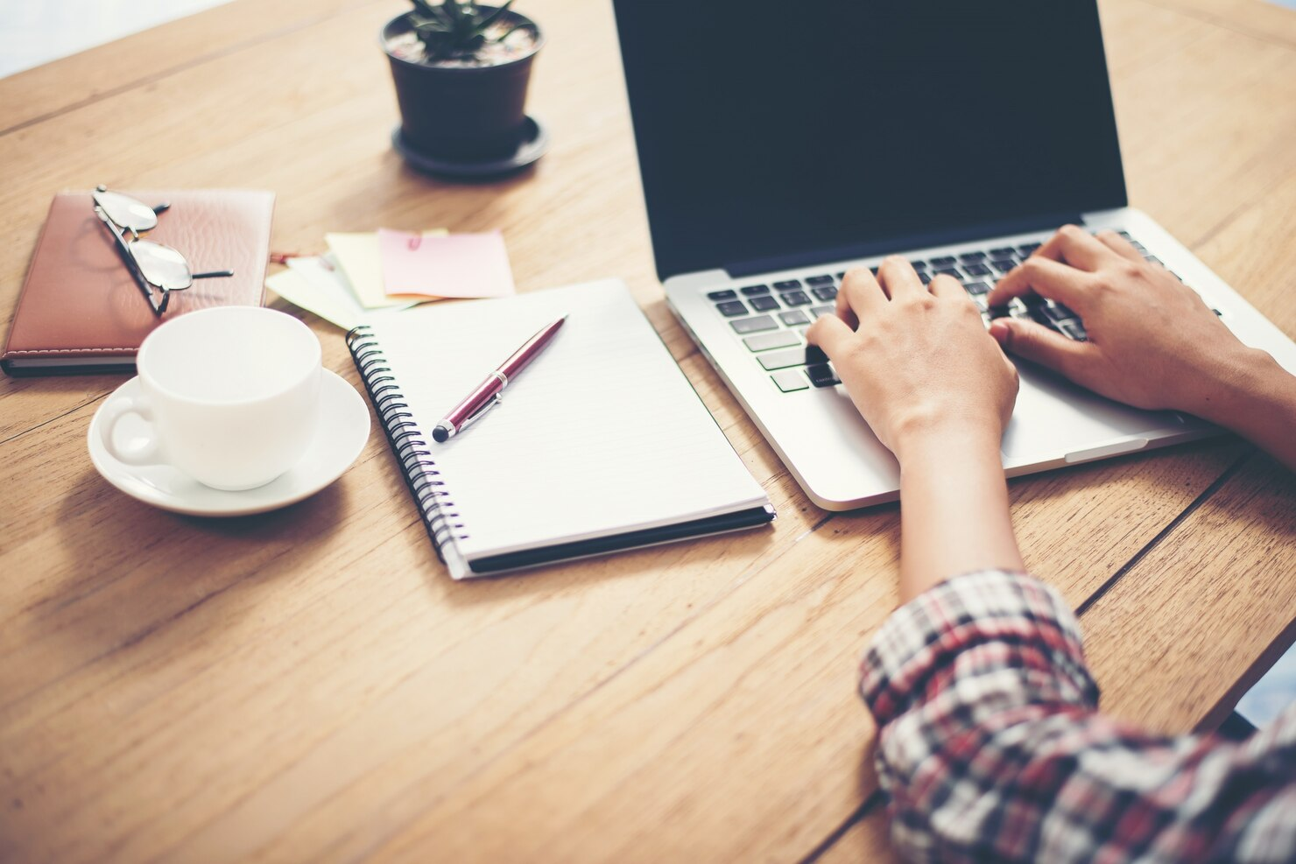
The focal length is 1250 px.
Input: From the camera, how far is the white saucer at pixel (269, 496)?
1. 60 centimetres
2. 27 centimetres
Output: 1
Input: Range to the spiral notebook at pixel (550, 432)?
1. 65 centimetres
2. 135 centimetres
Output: 1
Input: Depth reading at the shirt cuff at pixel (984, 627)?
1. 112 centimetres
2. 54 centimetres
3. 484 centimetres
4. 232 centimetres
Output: 2
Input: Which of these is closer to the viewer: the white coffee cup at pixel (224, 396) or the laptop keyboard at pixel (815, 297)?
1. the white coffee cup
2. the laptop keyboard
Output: 1
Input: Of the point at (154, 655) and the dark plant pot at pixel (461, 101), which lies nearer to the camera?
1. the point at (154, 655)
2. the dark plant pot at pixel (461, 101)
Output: 1
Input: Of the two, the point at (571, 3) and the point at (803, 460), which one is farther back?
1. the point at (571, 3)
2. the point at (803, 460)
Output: 1
